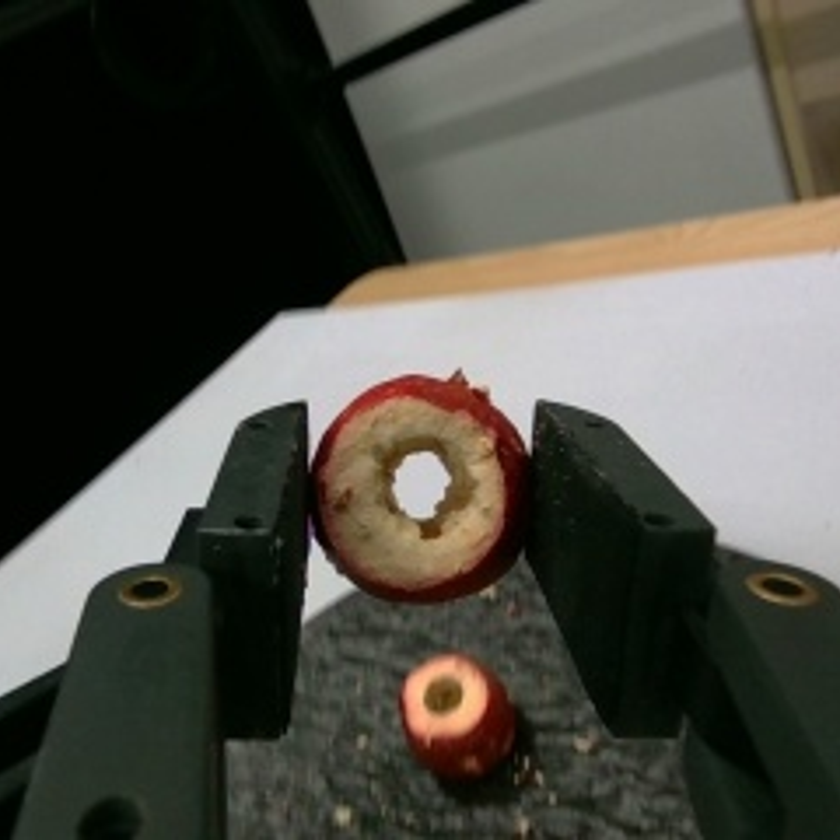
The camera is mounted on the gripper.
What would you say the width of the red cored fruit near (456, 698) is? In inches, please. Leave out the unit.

1.1

